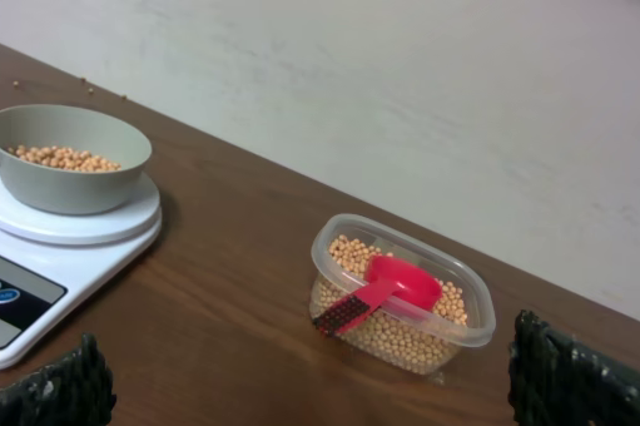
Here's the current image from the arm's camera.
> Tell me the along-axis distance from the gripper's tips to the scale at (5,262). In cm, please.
16.8
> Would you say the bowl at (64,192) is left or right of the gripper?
left
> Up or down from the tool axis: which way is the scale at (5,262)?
down
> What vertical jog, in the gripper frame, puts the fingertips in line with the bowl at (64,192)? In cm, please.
down by 2.9
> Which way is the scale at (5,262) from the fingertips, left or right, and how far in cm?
left by 20.2
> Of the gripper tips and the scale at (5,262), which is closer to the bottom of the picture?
the gripper tips
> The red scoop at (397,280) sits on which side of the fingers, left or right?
right
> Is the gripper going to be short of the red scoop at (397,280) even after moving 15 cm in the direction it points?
yes
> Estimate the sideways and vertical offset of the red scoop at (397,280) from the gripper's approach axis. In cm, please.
right by 7.9, down by 10.6
